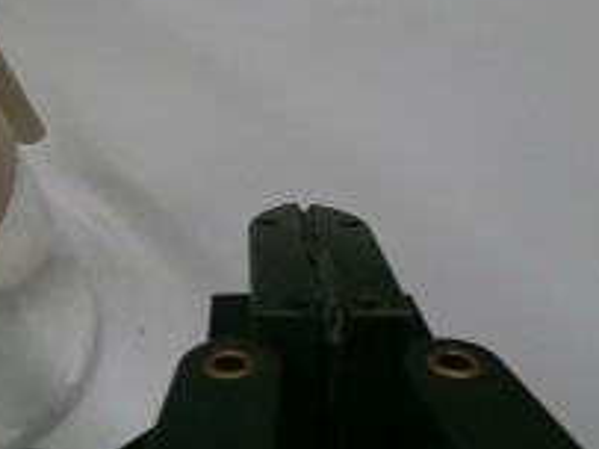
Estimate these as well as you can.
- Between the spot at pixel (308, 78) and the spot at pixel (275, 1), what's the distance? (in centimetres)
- ~5.2 cm
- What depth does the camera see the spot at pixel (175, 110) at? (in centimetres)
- ~25.1 cm
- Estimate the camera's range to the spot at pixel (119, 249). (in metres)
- ~0.216 m
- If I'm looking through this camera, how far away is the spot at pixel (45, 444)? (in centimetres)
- ~18.0 cm
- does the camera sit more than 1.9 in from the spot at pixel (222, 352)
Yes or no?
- yes
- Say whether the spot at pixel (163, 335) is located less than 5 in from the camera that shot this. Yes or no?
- no
